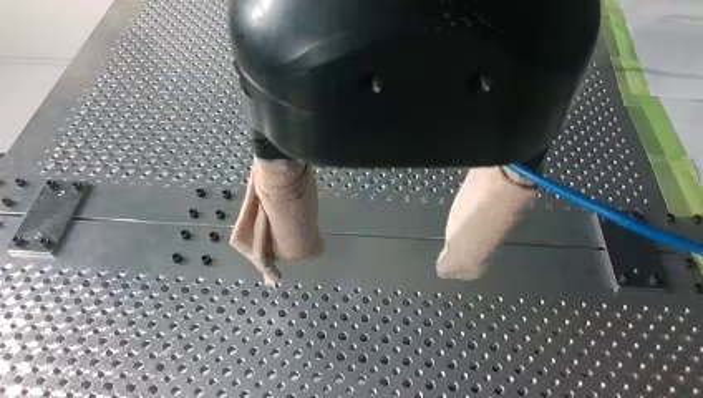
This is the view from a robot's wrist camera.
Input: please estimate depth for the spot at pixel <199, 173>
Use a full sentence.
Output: The spot at pixel <199, 173> has a depth from the camera of 600 mm.
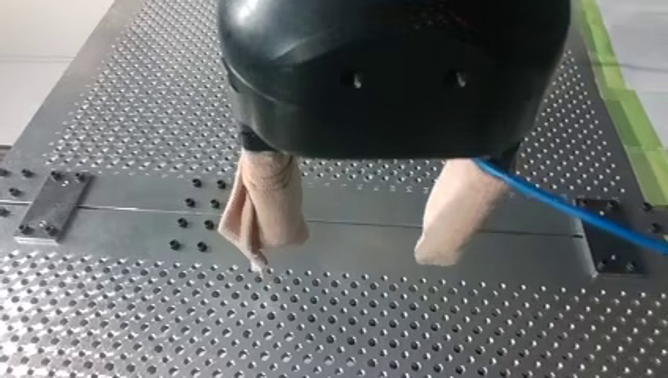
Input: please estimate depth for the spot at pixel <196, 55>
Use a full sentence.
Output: The spot at pixel <196, 55> has a depth from the camera of 746 mm.
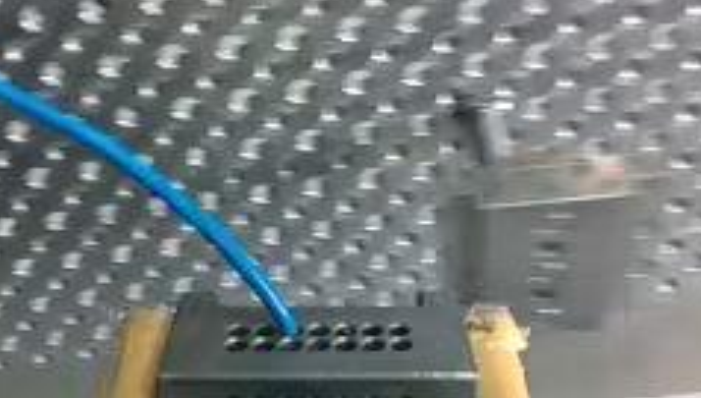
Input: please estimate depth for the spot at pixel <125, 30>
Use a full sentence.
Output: The spot at pixel <125, 30> has a depth from the camera of 286 mm.
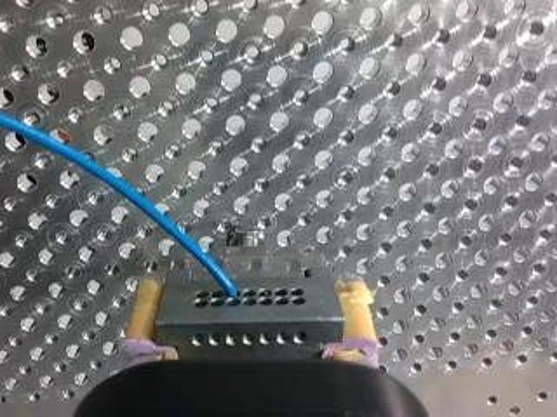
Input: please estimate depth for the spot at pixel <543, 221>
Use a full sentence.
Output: The spot at pixel <543, 221> has a depth from the camera of 269 mm.
